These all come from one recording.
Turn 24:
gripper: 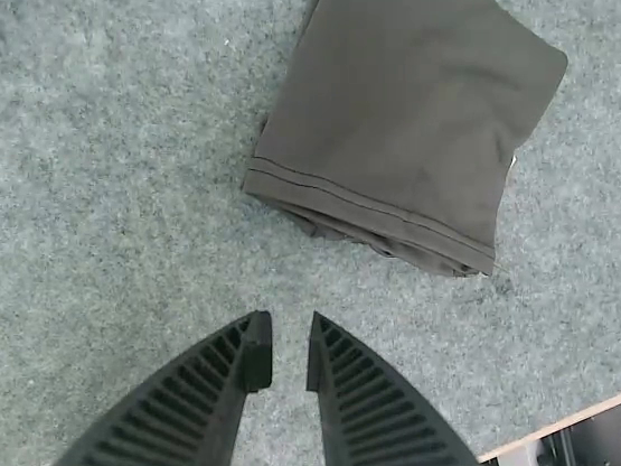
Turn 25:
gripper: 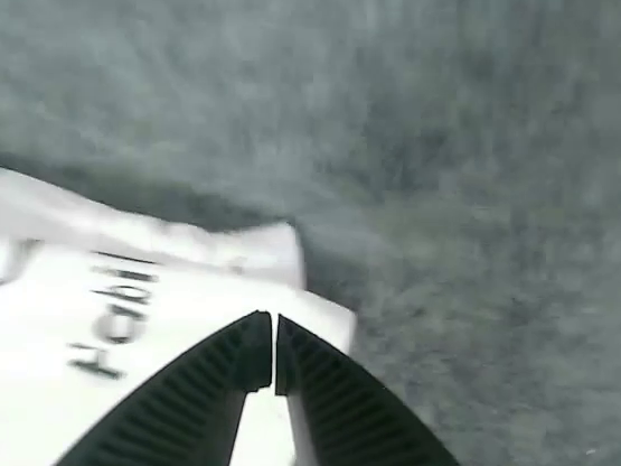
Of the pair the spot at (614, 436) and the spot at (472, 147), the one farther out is the spot at (614, 436).
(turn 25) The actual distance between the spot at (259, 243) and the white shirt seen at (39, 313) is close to 75 millimetres.
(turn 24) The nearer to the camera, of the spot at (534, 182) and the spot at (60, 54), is the spot at (60, 54).
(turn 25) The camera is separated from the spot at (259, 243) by 161 millimetres.
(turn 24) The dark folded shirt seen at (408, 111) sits 289 millimetres from the camera.
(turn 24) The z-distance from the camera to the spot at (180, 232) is 269 millimetres.
